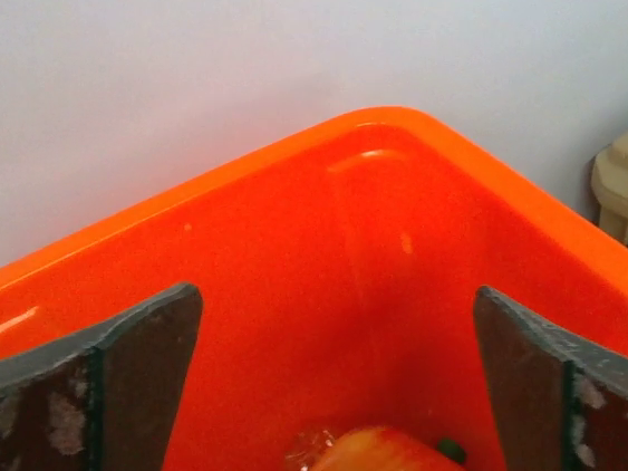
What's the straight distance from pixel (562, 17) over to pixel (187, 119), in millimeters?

~317 mm

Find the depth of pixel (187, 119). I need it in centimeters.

~31.1 cm

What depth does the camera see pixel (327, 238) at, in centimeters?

~31.8 cm

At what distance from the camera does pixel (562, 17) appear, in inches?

~15.2 in

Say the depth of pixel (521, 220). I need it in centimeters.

~20.4 cm

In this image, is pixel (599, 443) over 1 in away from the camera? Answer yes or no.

yes

